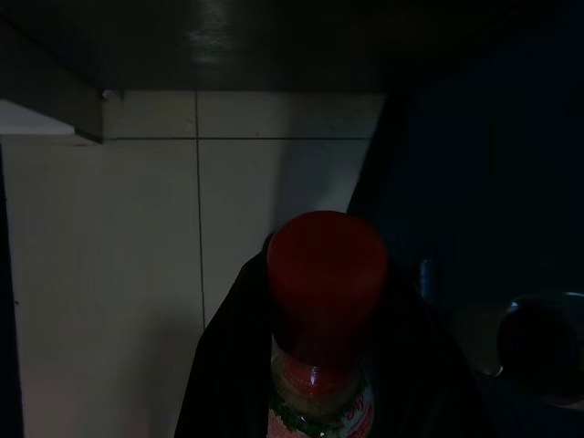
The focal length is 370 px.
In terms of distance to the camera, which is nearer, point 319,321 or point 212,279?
point 319,321

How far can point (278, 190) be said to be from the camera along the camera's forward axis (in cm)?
66.7

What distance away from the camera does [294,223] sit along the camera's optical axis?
3.17 inches

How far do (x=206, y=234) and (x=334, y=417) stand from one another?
597 millimetres

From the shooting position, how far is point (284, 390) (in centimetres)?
9.6

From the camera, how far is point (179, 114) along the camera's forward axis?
25.15 inches

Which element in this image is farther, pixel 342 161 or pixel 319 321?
pixel 342 161

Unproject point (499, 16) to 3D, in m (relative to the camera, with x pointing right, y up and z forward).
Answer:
(0.200, 0.196, 0.355)

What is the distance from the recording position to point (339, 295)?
0.07 meters

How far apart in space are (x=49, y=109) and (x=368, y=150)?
493 millimetres

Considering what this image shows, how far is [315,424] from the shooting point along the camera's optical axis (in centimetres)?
9.3

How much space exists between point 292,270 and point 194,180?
2.013ft

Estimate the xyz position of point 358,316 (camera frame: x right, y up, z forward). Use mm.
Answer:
(13, -19, 72)

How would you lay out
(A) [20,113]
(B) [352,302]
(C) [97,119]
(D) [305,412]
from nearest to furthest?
(B) [352,302], (D) [305,412], (A) [20,113], (C) [97,119]

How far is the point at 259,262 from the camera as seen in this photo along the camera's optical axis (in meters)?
0.09

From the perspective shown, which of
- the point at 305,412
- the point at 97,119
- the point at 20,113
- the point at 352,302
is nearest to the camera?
the point at 352,302

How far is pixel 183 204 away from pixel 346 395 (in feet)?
1.99

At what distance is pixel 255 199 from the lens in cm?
66.6

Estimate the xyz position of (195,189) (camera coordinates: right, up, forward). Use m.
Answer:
(-0.173, 0.052, 0.655)

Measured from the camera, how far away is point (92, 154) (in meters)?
0.63

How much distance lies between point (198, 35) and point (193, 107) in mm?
259

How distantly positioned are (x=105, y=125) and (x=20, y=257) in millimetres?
273

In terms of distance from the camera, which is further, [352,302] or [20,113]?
[20,113]
